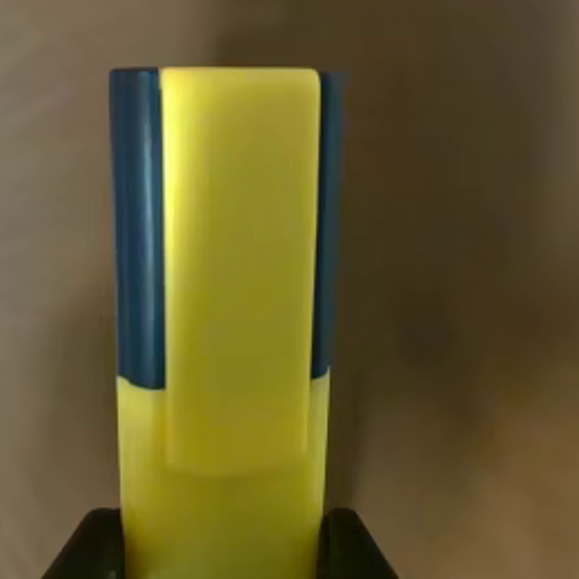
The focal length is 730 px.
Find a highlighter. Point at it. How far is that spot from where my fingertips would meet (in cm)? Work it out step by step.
Where the fingertips would meet: at (207, 551), depth ≈ 9.5 cm
Highlighter: at (226, 134), depth ≈ 7.2 cm
Ahead = object depth - fingertip depth = 7.2 - 9.5 = -2.3 cm
Right of the fingertips ≈ 0.2 cm
Down from the fingertips ≈ -5.0 cm
Total distance = √(ahead² + right² + down²) = √((-2.3)² + 0.2² + (-5.0)²) = 5.5 cm
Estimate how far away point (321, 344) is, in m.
0.080
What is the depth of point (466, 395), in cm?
14.9
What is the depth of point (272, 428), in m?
0.080
